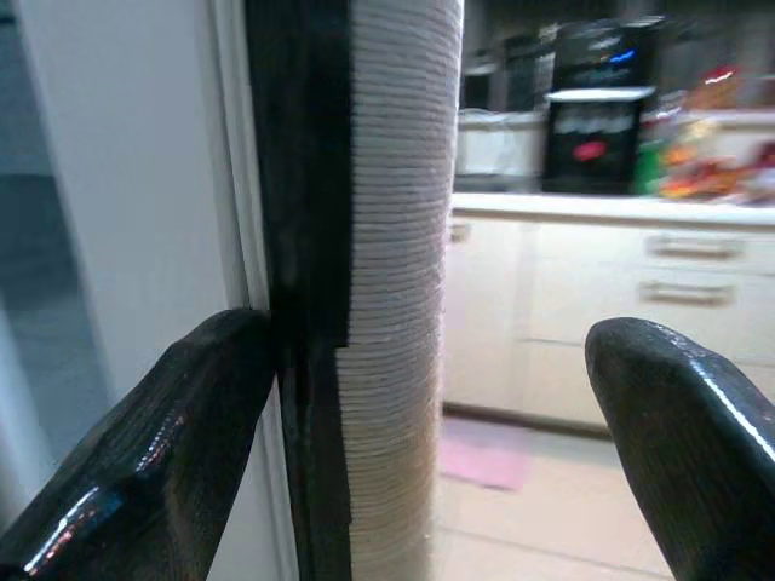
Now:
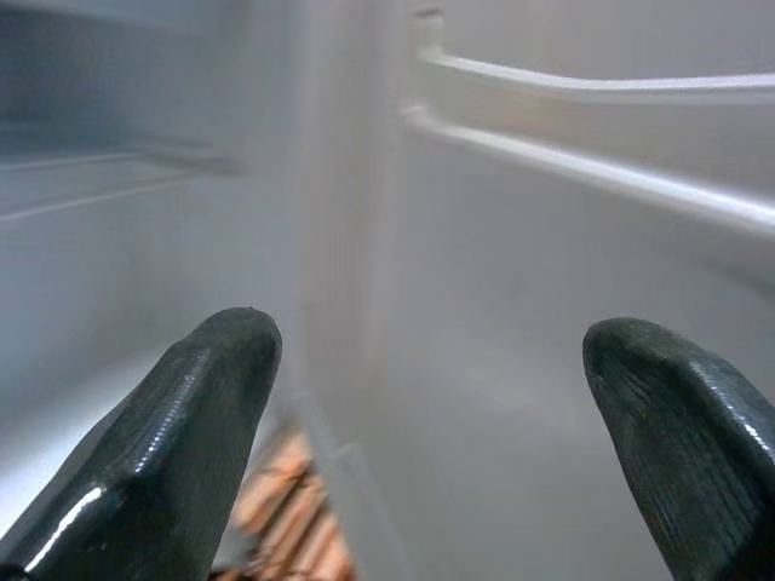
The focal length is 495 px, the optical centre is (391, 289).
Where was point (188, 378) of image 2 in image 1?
on the gripper
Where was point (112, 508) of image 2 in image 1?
on the gripper
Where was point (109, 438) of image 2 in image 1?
on the gripper
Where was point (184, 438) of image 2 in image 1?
on the gripper
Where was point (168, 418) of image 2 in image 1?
on the gripper
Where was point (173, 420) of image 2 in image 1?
on the gripper
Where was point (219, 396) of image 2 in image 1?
on the gripper
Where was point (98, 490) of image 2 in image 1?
on the gripper
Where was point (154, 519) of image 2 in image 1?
on the gripper
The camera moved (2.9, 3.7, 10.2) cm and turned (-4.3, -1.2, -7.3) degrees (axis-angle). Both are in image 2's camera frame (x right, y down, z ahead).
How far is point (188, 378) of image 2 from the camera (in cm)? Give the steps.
Match in image 1: it moves with the camera, so can't triangulate
Depth ≈ 6.9 cm
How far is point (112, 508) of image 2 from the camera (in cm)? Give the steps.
Match in image 1: it moves with the camera, so can't triangulate
Depth ≈ 5.4 cm
